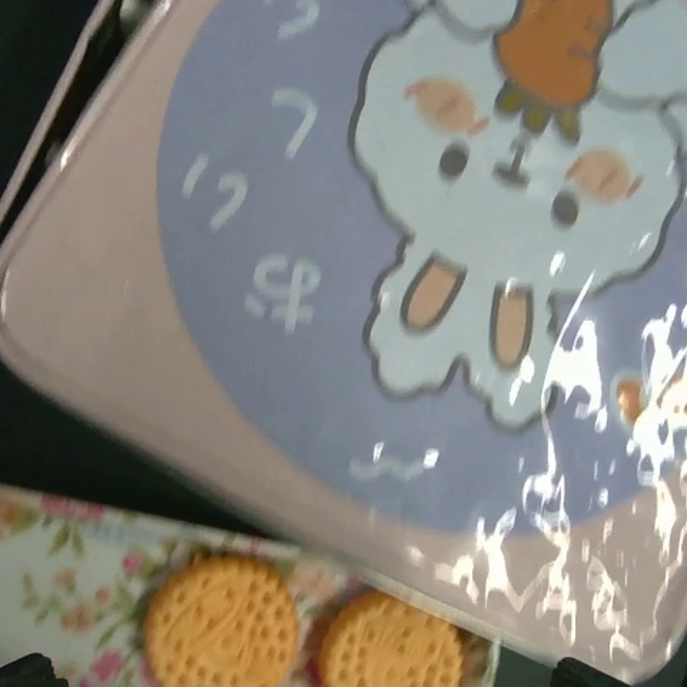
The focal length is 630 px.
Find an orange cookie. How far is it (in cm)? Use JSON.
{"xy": [219, 626], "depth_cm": 19.2}
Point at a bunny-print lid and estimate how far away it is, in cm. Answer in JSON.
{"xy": [417, 254], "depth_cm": 15.1}
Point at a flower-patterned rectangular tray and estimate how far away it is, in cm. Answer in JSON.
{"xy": [55, 564], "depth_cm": 19.4}
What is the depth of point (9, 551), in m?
0.191
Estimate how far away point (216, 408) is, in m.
0.141
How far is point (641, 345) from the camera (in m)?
0.157
